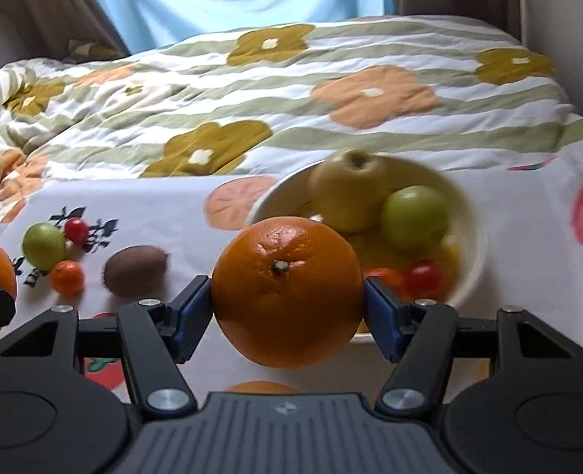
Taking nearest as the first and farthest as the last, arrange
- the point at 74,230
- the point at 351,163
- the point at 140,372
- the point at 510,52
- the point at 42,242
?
the point at 140,372
the point at 351,163
the point at 42,242
the point at 74,230
the point at 510,52

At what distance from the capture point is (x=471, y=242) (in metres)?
0.301

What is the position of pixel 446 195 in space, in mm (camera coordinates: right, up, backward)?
(139, 34, -339)

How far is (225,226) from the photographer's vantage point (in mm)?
395

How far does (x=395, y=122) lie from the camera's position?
78.1 cm

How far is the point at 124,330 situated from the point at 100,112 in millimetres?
1176

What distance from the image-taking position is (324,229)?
13.5 cm

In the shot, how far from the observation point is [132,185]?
1.556 ft

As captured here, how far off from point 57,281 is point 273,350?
31.5cm

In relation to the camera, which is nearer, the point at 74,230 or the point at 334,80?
the point at 74,230

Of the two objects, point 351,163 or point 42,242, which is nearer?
point 351,163

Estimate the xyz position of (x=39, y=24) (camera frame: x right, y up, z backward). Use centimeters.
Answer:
(-117.4, 94.4, -138.6)

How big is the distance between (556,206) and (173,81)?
3.539 feet

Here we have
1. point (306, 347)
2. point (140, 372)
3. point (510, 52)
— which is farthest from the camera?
point (510, 52)

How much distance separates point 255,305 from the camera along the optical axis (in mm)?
122

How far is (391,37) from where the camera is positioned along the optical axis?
1032 millimetres

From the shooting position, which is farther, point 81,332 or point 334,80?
point 334,80

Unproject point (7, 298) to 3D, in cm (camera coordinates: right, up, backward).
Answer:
(-13.1, -3.3, -15.0)

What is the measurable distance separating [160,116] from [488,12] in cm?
121.4

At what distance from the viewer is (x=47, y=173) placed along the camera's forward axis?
3.019 ft

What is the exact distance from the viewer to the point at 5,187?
0.892 metres

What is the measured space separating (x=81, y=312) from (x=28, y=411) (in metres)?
0.341

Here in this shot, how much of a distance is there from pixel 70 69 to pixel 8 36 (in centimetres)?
45.2
